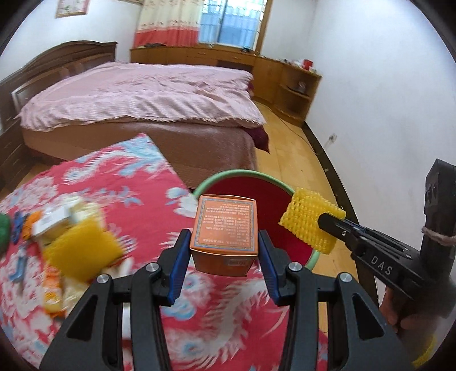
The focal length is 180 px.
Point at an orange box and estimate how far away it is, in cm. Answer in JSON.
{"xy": [224, 242], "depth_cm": 10.6}
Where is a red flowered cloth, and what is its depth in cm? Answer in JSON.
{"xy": [224, 324], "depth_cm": 14.8}
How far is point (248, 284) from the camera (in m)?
0.185
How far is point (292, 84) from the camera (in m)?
2.057
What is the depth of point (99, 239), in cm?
12.8
